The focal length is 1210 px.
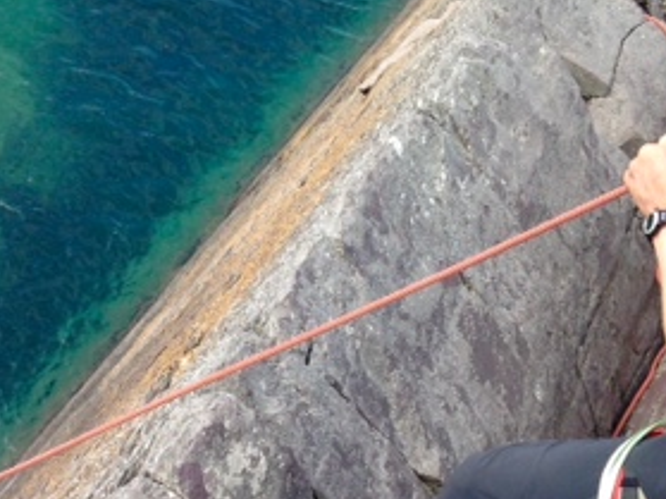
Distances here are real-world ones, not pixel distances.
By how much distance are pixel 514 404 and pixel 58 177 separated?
27.6 feet

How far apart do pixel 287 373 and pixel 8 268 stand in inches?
299

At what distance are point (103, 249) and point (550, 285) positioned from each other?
275 inches

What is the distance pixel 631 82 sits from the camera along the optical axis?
984 cm

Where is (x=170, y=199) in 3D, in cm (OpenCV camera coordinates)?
(-198, -61, 1469)

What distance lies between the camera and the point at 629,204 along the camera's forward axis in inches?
350

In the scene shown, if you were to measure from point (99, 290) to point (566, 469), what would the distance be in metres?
9.26

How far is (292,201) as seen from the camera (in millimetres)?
9110

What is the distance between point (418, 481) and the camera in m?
6.63

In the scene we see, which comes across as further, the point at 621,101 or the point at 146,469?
the point at 621,101

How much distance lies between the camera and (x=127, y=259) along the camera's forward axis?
13.7 meters

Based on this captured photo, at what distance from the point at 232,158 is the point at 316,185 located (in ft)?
23.7

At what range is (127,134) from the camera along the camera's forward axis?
15275 mm

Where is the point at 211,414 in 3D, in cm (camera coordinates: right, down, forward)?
(-58, 78, 568)

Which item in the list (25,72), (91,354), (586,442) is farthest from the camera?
(25,72)

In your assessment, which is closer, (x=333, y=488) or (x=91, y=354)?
(x=333, y=488)

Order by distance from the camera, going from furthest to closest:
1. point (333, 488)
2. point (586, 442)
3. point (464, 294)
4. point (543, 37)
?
1. point (543, 37)
2. point (464, 294)
3. point (333, 488)
4. point (586, 442)

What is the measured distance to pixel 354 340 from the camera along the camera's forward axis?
662 cm

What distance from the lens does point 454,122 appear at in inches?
314

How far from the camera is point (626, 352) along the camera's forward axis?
8589 millimetres

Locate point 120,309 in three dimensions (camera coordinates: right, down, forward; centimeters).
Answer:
(-234, 65, 1315)

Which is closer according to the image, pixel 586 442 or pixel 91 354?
pixel 586 442

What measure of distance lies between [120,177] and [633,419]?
8154mm
